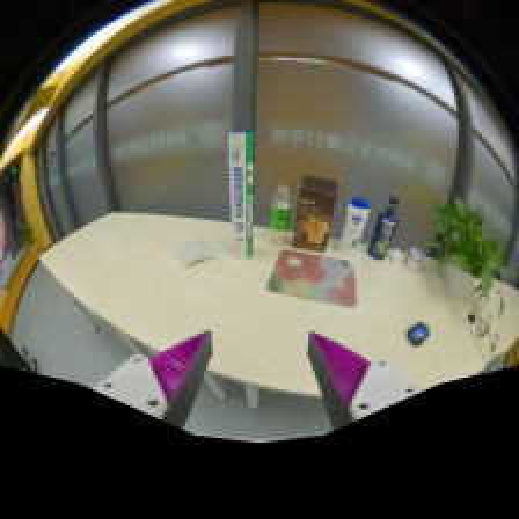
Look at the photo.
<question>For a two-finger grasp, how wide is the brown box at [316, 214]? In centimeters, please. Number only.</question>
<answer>11.9</answer>
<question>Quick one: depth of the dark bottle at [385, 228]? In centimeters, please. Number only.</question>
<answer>58.9</answer>
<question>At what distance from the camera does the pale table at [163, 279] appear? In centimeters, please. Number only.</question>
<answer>57.0</answer>
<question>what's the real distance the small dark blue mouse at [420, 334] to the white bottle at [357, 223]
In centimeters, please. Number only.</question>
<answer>40.4</answer>
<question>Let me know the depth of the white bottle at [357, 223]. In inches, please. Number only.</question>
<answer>23.8</answer>
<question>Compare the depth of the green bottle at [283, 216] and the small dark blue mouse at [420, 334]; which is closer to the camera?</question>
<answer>small dark blue mouse</answer>
